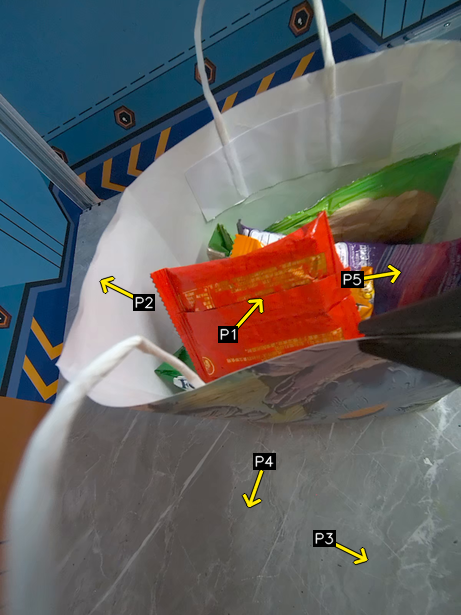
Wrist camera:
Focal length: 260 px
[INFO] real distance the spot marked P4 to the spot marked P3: 119 mm
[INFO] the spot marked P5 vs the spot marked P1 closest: the spot marked P1
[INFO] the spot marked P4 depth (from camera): 287 mm
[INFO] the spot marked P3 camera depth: 235 mm
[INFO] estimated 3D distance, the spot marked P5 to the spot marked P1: 103 mm
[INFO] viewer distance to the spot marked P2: 146 mm
